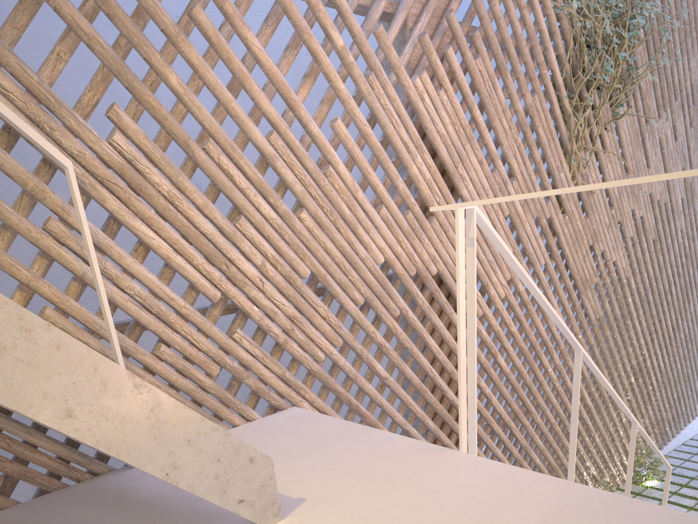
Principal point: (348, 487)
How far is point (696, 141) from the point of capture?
11.9ft

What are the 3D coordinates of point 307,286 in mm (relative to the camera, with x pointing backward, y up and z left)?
(-1624, 583, 119)

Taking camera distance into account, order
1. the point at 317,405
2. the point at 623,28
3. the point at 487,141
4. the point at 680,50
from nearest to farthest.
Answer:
the point at 317,405
the point at 487,141
the point at 623,28
the point at 680,50

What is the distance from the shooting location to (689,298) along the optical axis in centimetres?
427

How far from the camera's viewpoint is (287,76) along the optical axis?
3058mm

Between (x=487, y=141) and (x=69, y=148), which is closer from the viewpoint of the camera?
(x=69, y=148)

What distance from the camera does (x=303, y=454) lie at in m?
1.30

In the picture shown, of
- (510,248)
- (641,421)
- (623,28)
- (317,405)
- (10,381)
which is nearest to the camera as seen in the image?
(10,381)

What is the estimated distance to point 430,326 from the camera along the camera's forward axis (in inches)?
87.0

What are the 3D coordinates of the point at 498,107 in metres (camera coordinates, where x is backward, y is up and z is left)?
(-2.07, 1.40, -0.55)

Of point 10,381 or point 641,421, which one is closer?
point 10,381

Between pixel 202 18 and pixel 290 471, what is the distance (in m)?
1.02

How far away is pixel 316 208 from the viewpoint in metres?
1.58

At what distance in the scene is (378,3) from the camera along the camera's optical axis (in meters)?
1.65

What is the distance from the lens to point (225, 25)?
135 cm

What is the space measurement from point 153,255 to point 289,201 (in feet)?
2.95

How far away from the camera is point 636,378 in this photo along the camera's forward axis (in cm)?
385

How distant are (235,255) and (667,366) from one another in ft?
12.8

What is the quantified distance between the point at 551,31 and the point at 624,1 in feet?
1.97

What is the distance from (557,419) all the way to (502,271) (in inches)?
44.3

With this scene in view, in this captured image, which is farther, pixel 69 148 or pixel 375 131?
pixel 375 131

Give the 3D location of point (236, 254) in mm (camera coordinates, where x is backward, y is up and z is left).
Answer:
(-1428, 592, 287)

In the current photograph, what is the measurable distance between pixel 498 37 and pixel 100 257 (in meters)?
1.82
